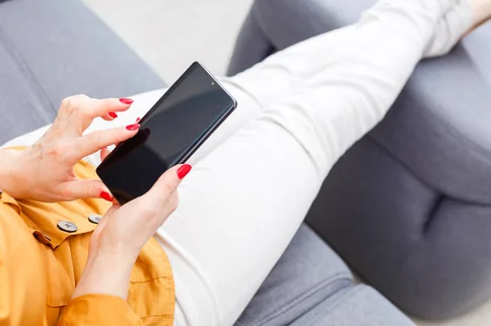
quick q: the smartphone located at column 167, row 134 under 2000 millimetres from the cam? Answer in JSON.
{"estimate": true}

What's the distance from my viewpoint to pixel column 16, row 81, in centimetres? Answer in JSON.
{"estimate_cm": 110.3}

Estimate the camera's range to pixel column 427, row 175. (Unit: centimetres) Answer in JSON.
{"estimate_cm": 109.7}

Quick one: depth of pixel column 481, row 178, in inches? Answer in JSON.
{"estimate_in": 41.4}

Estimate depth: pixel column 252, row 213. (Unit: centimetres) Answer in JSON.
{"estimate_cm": 91.5}

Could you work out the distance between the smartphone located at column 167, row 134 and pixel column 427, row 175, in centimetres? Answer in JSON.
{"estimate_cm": 38.1}

